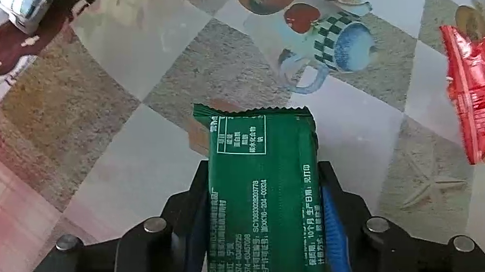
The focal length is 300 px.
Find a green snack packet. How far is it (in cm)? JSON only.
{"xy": [264, 189], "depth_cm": 10.1}
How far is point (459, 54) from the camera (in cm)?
13.3
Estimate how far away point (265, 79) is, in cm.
15.7
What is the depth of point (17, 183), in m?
0.092
